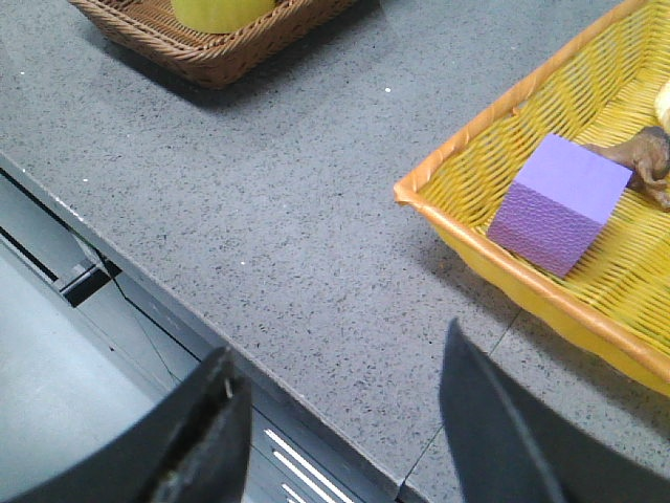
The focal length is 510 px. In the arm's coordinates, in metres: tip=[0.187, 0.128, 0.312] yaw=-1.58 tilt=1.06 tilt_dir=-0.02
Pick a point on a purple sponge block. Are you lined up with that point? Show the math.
Purple sponge block: at (561, 198)
Where the gripper would land if it went straight down: below the image
Gap right in the image ≈ 0.138 m
Gap up in the image ≈ 0.174 m
Image right, in the arm's axes = (cos(yaw), sin(yaw)) = (cos(-1.58), sin(-1.58)) = (-0.009, -1.000)
Image up, in the arm's axes = (-sin(yaw), cos(yaw)) = (1.000, -0.009)
Move = gap right * image right + gap up * image up = 0.138 * (-0.009, -1.000) + 0.174 * (1.000, -0.009) = (0.173, -0.140) m
Goal = tip + move = (0.187, 0.128) + (0.173, -0.140) = (0.360, -0.012) m
Length of the move = sqrt(0.173^2 + (-0.140)^2) = 0.223 m
Lined up (within 0.02 m)? 0.223 >= 0.02, so no
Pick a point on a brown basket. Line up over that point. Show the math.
Brown basket: at (207, 60)
Where the gripper would land if it went straight down: below the image
Gap right in the image ≈ -0.107 m
Gap up in the image ≈ 0.347 m
Image right, in the arm's axes = (cos(yaw), sin(yaw)) = (cos(-1.58), sin(-1.58)) = (-0.009, -1.000)
Image up, in the arm's axes = (-sin(yaw), cos(yaw)) = (1.000, -0.009)
Move = gap right * image right + gap up * image up = -0.107 * (-0.009, -1.000) + 0.347 * (1.000, -0.009) = (0.348, 0.104) m
Goal = tip + move = (0.187, 0.128) + (0.348, 0.104) = (0.535, 0.232) m
Length of the move = sqrt(0.348^2 + 0.104^2) = 0.363 m
Lined up before the move (within 0.02 m)? 0.363 >= 0.02, so no
